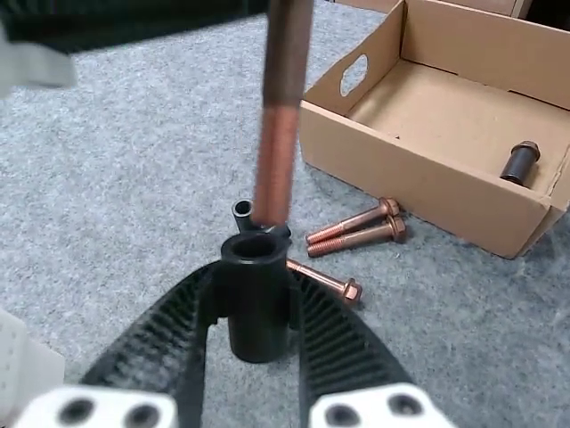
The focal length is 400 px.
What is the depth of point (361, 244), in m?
0.29
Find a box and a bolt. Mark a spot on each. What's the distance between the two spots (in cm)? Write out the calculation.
Box: pixel (461, 84), depth: about 37.0 cm
Bolt: pixel (386, 207), depth: about 29.4 cm
Offset across the image: about 14.2 cm
Depth offset = 37.0 - 29.4 = 7.6 cm
Distance = sqrt(offset across the image^2 + depth offset^2) = sqrt(14.2^2 + 7.6^2) = 16.1 cm
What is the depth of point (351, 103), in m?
0.36
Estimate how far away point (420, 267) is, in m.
0.28
